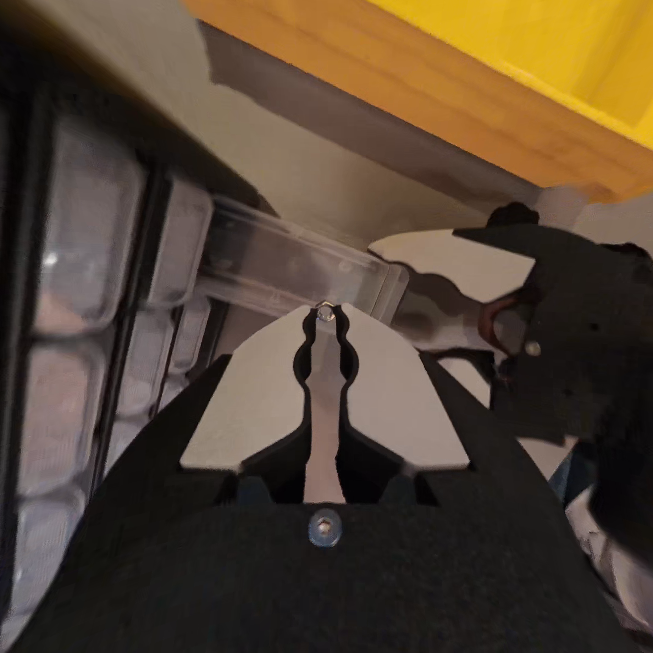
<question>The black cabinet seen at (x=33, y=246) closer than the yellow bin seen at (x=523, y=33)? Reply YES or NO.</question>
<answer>YES</answer>
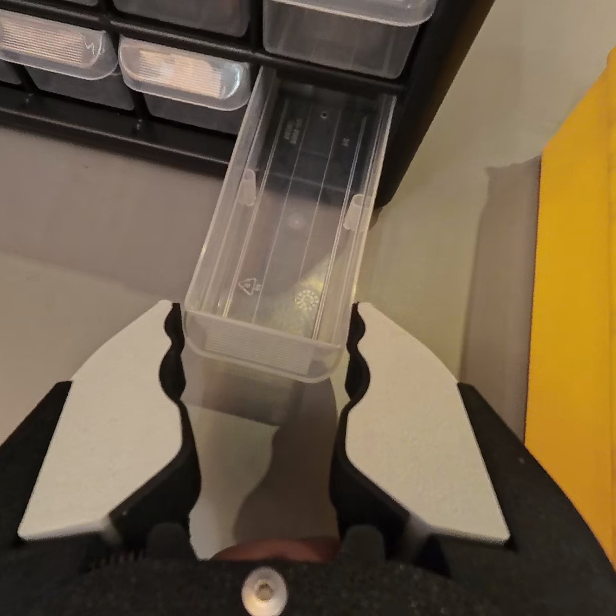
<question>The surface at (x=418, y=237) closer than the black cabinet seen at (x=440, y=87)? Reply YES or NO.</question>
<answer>NO</answer>
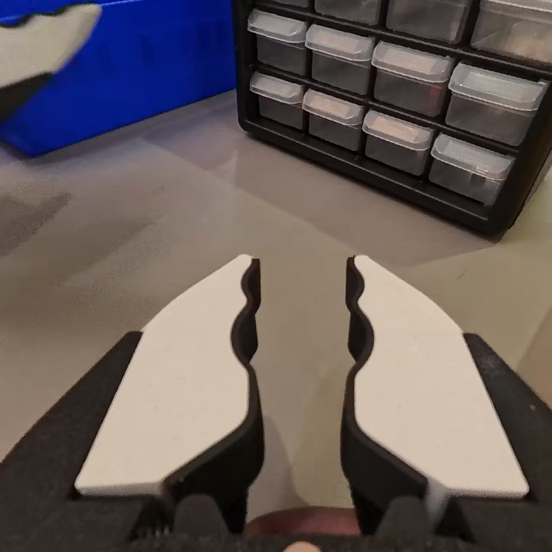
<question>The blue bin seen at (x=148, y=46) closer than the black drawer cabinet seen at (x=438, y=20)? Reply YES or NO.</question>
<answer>NO</answer>
